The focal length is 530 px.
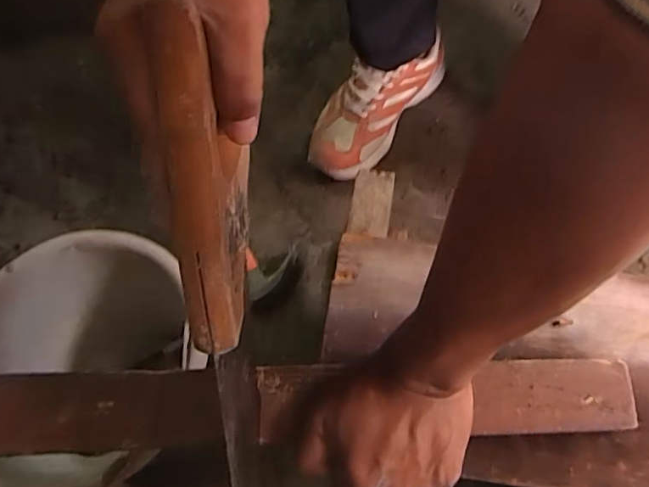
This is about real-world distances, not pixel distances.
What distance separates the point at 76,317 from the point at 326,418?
1.370 ft

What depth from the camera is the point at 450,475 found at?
0.347 m

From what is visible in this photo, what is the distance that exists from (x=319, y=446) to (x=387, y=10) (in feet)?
1.636

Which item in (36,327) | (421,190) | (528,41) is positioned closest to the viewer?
(528,41)

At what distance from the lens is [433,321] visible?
0.287 meters

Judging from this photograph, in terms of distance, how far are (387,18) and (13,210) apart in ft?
1.778

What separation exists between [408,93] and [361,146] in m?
0.106

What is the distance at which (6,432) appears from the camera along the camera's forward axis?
39.6 cm

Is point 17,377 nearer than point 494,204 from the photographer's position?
No

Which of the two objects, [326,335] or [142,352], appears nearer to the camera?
[326,335]

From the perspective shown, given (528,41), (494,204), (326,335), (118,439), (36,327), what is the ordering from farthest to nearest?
1. (36,327)
2. (326,335)
3. (118,439)
4. (494,204)
5. (528,41)

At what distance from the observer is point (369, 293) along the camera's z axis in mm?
445

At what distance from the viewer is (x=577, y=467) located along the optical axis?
1.275 ft

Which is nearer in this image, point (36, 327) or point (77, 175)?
point (36, 327)

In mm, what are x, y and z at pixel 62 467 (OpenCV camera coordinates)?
(-232, 202, 511)

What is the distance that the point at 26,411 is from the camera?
400mm

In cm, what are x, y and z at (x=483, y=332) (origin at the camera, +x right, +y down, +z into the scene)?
(8.4, 4.6, 27.0)

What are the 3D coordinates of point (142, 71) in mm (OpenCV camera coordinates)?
(-82, -79, 251)

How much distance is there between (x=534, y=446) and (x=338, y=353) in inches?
6.63

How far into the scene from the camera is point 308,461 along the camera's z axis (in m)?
0.359

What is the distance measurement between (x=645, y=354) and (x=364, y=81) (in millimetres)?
484

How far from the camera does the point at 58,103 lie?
2.853 ft

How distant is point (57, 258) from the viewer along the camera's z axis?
0.590 metres
